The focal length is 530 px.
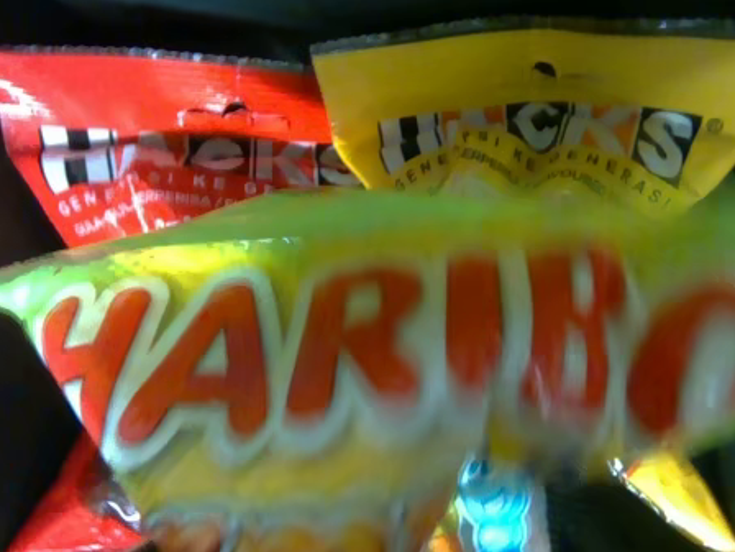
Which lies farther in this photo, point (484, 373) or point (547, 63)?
point (547, 63)

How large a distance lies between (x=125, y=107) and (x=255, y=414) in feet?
0.374

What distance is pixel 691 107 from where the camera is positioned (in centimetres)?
12.2

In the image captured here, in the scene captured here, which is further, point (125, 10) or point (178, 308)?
point (125, 10)

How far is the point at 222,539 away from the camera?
6.2 cm

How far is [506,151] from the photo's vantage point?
0.135 m

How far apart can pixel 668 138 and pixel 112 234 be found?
0.147 metres

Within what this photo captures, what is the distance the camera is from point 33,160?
0.494ft

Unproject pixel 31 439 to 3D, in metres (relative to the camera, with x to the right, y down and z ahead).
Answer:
(-0.093, 0.046, 0.159)

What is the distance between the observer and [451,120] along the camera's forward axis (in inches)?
5.60

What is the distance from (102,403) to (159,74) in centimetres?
10.6

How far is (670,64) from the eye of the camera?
11.9cm

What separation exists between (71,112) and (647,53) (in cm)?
14.7

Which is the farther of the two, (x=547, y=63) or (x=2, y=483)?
(x=2, y=483)

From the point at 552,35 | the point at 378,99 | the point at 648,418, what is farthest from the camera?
the point at 378,99

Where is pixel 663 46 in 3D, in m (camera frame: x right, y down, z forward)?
(0.069, -0.053, 0.117)

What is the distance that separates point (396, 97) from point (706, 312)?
100 millimetres

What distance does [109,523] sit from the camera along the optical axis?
151 mm

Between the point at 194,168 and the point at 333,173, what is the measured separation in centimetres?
3.8

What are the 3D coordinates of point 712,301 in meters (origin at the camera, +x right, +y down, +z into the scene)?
(0.048, 0.004, 0.070)

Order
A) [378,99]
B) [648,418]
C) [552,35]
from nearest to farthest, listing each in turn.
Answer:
[648,418]
[552,35]
[378,99]

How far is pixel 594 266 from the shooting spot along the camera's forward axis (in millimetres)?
74

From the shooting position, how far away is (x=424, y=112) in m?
0.145
